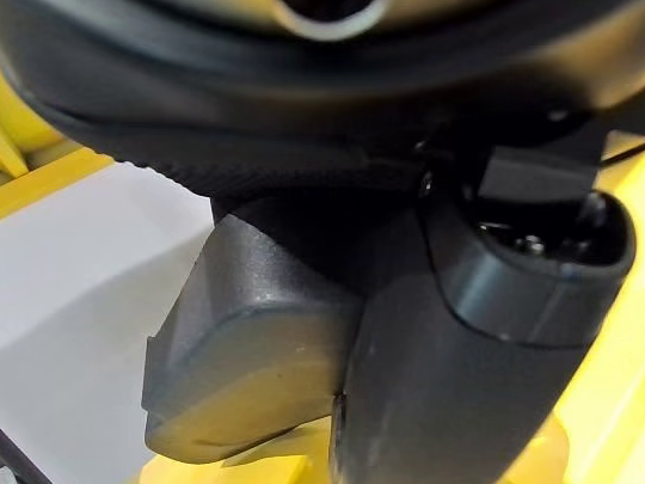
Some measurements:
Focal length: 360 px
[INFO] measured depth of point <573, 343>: 6 centimetres.
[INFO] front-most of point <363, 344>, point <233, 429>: Point <363, 344>.
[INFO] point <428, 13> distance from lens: 5 centimetres.
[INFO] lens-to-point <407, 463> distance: 7 centimetres.
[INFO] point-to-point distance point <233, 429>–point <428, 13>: 12 centimetres.
